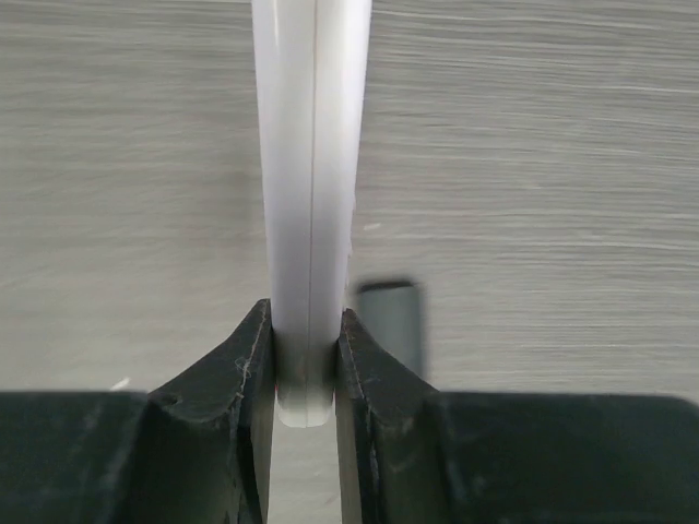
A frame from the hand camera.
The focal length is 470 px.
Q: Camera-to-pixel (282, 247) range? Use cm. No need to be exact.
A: 9 cm
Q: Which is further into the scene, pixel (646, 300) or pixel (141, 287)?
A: Pixel (646, 300)
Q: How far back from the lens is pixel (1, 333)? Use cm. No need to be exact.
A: 25 cm
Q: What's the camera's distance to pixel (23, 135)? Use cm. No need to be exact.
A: 23 cm
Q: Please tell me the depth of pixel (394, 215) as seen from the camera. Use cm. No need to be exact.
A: 27 cm
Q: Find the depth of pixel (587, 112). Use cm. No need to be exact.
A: 28 cm
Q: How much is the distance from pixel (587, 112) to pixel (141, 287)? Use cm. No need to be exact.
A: 27 cm
